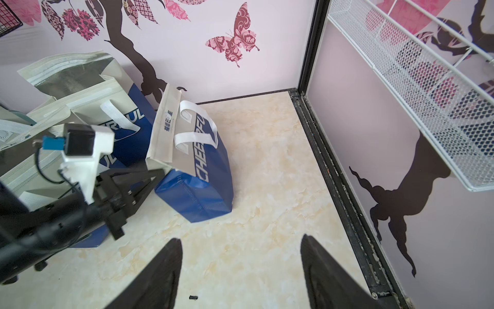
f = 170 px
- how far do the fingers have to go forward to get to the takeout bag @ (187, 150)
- ~218 mm
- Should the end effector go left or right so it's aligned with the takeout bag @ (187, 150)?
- left
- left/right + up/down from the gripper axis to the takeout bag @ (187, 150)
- 99 mm left; 57 mm down
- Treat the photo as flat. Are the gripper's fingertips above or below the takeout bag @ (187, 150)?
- below
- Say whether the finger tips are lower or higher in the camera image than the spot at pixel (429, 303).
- higher
